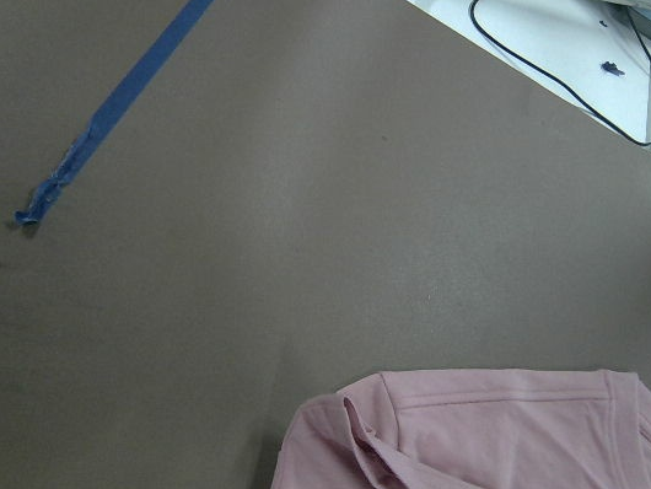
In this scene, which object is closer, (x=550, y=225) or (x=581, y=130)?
(x=550, y=225)

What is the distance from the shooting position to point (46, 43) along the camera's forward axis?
26.2cm

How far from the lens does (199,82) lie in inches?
11.18

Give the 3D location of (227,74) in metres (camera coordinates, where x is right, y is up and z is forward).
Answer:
(-0.050, 0.087, 0.293)

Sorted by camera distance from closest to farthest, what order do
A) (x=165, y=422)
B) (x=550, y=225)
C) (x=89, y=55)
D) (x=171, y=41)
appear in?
(x=165, y=422), (x=89, y=55), (x=171, y=41), (x=550, y=225)

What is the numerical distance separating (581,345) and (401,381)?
115 millimetres

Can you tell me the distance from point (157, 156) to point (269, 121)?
0.201ft

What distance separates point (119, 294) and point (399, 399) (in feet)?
0.412

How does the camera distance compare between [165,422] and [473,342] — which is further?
[473,342]

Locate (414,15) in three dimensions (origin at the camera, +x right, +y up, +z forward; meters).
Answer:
(0.057, 0.148, 0.369)

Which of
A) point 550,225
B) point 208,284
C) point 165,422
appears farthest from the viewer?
point 550,225

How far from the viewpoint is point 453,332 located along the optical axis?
10.91 inches

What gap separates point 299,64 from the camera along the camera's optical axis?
31.4 centimetres

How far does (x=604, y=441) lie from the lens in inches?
11.06

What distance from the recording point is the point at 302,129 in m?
0.296

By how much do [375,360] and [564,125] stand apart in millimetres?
226

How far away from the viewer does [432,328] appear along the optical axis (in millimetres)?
274

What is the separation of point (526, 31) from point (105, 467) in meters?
0.582

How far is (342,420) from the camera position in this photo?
233 millimetres

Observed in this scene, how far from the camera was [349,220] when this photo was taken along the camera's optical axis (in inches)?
11.13

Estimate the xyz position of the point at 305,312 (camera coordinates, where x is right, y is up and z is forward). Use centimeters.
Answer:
(-0.9, -3.0, 25.3)

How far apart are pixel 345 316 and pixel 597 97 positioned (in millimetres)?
479

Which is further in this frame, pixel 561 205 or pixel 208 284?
pixel 561 205
